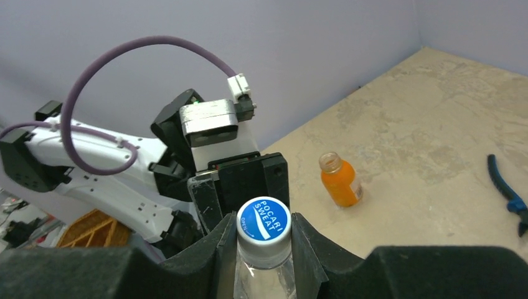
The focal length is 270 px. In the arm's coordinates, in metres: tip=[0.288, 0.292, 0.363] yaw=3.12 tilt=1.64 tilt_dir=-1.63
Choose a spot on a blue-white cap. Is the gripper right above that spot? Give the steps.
Blue-white cap: pixel (263, 216)
Going straight down, the gripper lands at: (264, 219)
Gap right in the picture ~ 0.004 m
Gap up in the picture ~ -0.007 m
Picture right, in the arm's axes = (cos(yaw), sin(yaw)) = (cos(3.12), sin(3.12)) = (-1.000, 0.022)
Picture up, in the arm's axes = (-sin(yaw), cos(yaw)) = (-0.022, -1.000)
Move = gap right * picture right + gap up * picture up = 0.004 * (-1.000, 0.022) + (-0.007) * (-0.022, -1.000) = (-0.004, 0.007) m
New position = tip + move = (0.288, 0.292) + (-0.004, 0.007) = (0.284, 0.299) m
Length of the move = sqrt((-0.004)**2 + 0.007**2) = 0.008 m
Lined up (within 0.02 m)? 0.008 < 0.02, so yes
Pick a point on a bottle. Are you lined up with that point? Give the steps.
Bottle: pixel (340, 179)
Going straight down, the gripper lands at: (264, 219)
Gap right in the picture ~ 0.014 m
Gap up in the picture ~ 0.263 m
Picture right, in the arm's axes = (cos(yaw), sin(yaw)) = (cos(3.12), sin(3.12)) = (-1.000, 0.022)
Picture up, in the arm's axes = (-sin(yaw), cos(yaw)) = (-0.022, -1.000)
Move = gap right * picture right + gap up * picture up = 0.014 * (-1.000, 0.022) + 0.263 * (-0.022, -1.000) = (-0.020, -0.263) m
New position = tip + move = (0.288, 0.292) + (-0.020, -0.263) = (0.268, 0.029) m
Length of the move = sqrt((-0.020)**2 + (-0.263)**2) = 0.264 m
Lined up (within 0.02 m)? 0.264 >= 0.02, so no
